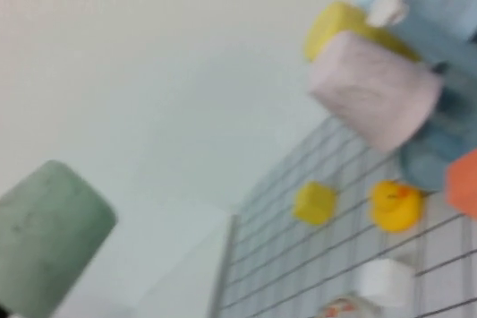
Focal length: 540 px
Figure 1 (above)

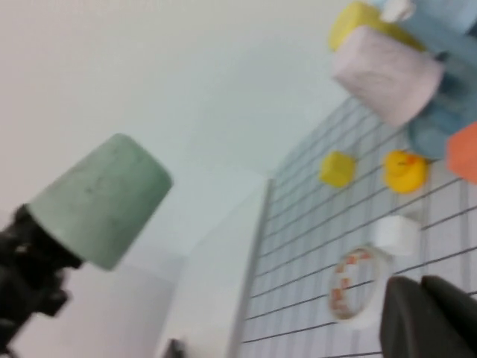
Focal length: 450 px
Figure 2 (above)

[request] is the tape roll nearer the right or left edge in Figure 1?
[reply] right
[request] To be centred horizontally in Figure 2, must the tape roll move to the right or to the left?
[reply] left
